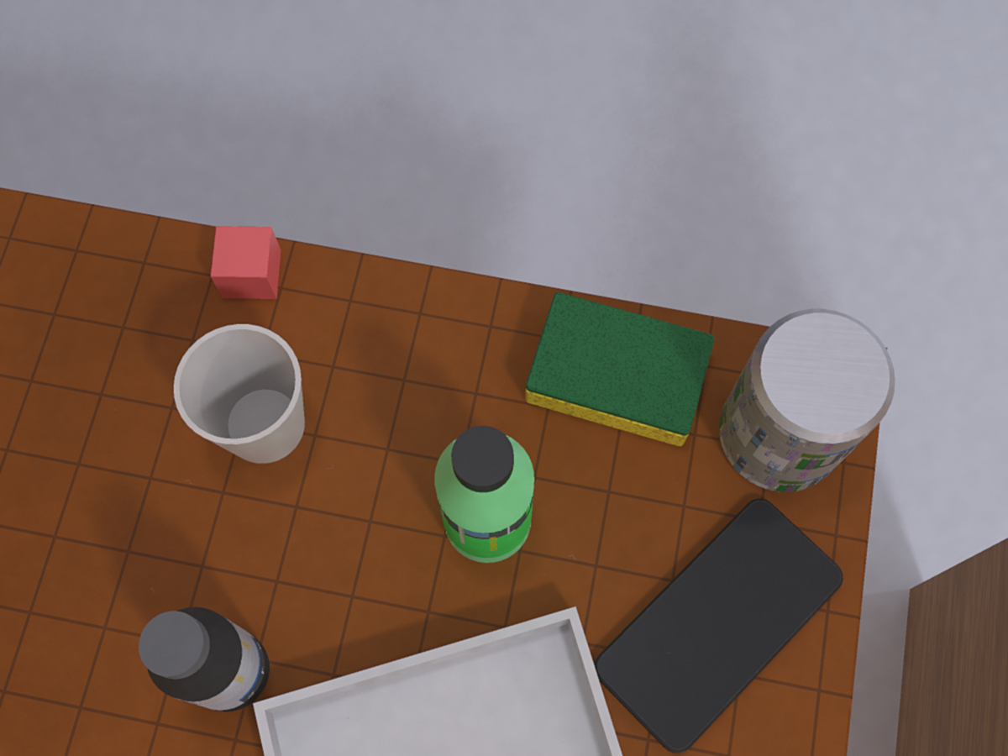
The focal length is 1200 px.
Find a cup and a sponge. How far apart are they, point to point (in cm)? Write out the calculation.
Cup: pixel (243, 392), depth ≈ 72.1 cm
Sponge: pixel (619, 369), depth ≈ 70.3 cm
Offset across the image ≈ 22.5 cm
Depth offset = 72.1 - 70.3 = 1.8 cm
Distance = sqrt(offset across the image^2 + depth offset^2) = sqrt(22.5^2 + 1.8^2) = 22.6 cm
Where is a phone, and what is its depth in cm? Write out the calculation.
Pixel: (717, 625)
Opposite edges: (632, 714), (805, 534)
Size in pixels = sqrt((805 - 632)^2 + (714 - 534)^2) = 250 px
Actual size ≈ 14.3 cm
Distance = focal length * actual size / size in pixels = 1200 * 14.3 / 250 = 68.6 cm
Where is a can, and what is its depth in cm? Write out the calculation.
Pixel: (805, 399)
Opposite edges: (753, 352), (854, 448)
Size in pixels = sqrt((854 - 753)^2 + (448 - 352)^2) = 139 px
Actual size ≈ 7.2 cm
Distance = focal length * actual size / size in pixels = 1200 * 7.2 / 139 = 62.2 cm
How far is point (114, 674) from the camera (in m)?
0.674
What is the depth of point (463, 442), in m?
0.574
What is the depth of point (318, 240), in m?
1.529
